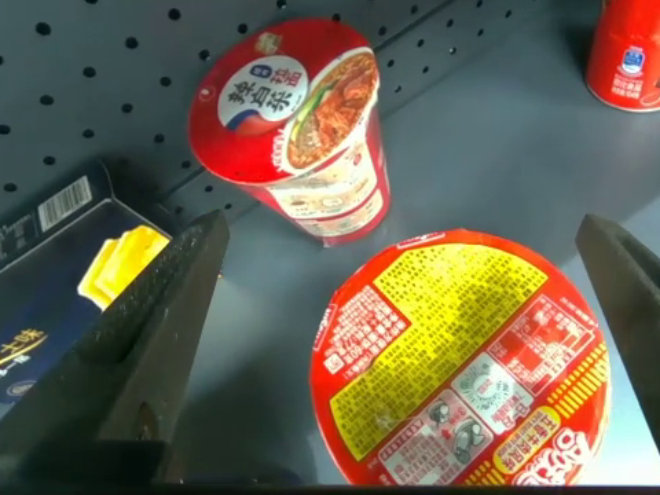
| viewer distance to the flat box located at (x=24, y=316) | 27.5 centimeters |
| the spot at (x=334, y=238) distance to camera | 29.6 centimeters |
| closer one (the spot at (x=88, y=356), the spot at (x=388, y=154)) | the spot at (x=88, y=356) |
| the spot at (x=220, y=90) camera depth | 24.7 centimeters |
